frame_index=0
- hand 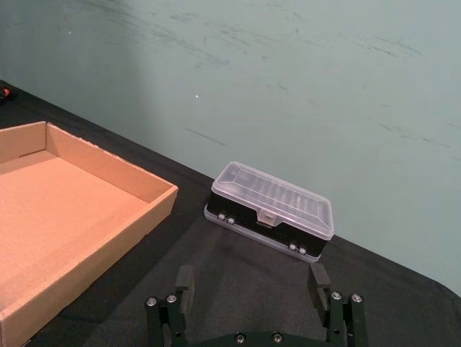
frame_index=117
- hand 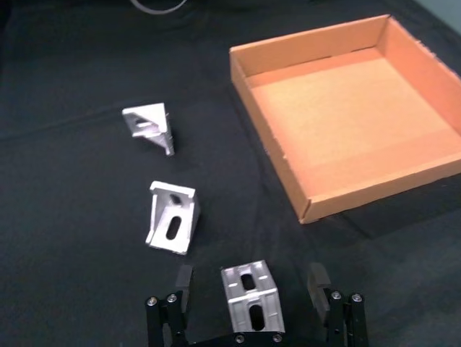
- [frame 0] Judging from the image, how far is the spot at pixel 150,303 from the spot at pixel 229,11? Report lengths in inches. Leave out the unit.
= 25.0
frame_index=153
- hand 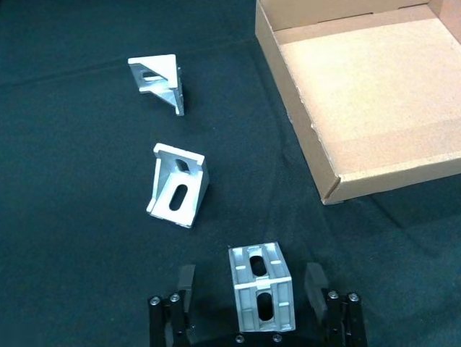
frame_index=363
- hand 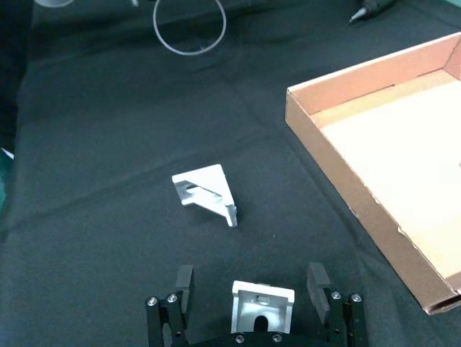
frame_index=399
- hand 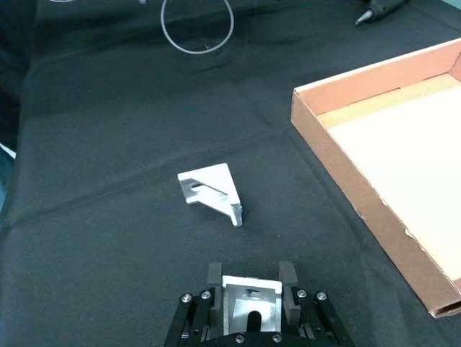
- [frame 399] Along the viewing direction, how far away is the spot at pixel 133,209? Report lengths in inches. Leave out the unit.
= 9.7
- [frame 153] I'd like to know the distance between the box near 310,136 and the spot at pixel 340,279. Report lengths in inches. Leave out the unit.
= 4.0
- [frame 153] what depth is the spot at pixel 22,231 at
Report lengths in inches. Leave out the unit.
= 8.4
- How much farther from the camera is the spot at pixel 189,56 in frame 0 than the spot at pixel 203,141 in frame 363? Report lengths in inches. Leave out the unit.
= 15.3
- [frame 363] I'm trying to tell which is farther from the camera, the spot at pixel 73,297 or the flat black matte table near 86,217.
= flat black matte table near 86,217
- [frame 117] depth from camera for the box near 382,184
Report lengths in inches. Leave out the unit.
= 8.7
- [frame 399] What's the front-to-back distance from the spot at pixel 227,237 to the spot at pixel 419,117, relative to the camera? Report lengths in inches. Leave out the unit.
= 2.4
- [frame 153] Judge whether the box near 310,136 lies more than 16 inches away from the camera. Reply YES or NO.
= NO.
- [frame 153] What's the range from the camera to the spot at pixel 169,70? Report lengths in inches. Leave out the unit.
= 9.1
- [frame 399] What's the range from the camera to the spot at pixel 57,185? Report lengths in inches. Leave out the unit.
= 10.6
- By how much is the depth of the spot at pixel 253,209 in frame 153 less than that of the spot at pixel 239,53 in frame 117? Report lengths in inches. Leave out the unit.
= 3.9
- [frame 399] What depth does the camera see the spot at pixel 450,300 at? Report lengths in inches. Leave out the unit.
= 6.4
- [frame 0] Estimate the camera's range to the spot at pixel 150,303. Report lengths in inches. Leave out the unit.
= 5.2
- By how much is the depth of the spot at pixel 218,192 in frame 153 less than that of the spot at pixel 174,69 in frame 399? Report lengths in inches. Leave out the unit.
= 5.6
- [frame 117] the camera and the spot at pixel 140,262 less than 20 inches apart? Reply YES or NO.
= YES.
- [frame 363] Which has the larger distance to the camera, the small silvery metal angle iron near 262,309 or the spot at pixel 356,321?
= small silvery metal angle iron near 262,309
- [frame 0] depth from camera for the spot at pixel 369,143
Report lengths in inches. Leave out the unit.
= 24.0
